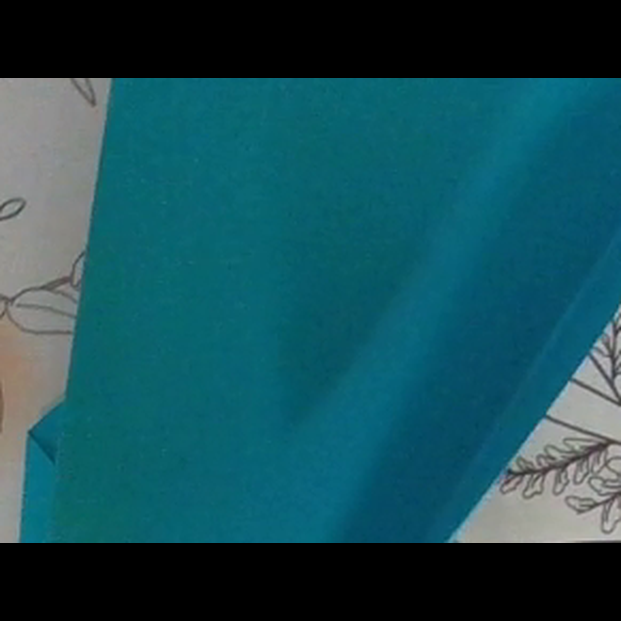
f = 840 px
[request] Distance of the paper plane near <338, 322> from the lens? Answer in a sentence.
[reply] That's 10.6 cm.
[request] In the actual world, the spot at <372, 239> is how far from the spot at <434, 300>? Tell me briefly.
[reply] Around 1.1 cm.
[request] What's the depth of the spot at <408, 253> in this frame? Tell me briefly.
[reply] About 10.7 cm from the camera.
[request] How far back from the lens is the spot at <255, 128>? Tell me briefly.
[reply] Depth: 10.4 cm.
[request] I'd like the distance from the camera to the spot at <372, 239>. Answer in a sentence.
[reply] That's 10.6 cm.
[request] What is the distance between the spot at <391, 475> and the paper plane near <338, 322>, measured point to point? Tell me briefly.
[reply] 2.1 cm
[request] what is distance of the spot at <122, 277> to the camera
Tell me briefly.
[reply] Depth: 10.4 cm.
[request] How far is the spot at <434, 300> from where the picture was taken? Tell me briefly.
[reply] Maybe 10.7 cm.
